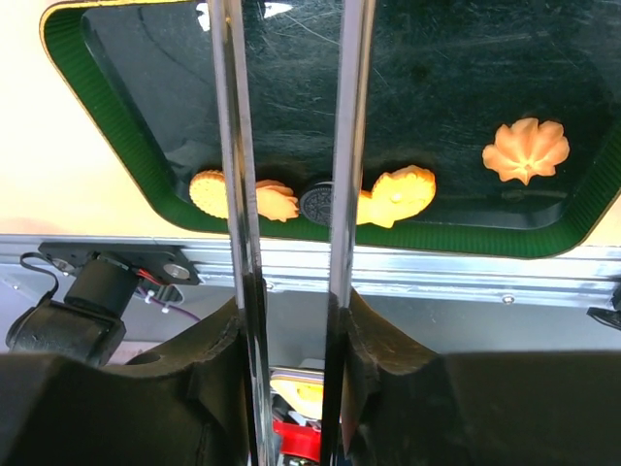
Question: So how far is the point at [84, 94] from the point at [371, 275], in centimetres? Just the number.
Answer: 27.3

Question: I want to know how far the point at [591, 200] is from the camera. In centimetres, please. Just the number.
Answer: 23.0

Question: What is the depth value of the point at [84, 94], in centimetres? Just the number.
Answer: 23.1

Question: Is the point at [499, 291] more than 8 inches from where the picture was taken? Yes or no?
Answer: Yes

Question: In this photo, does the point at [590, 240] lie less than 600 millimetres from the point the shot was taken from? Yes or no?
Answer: Yes

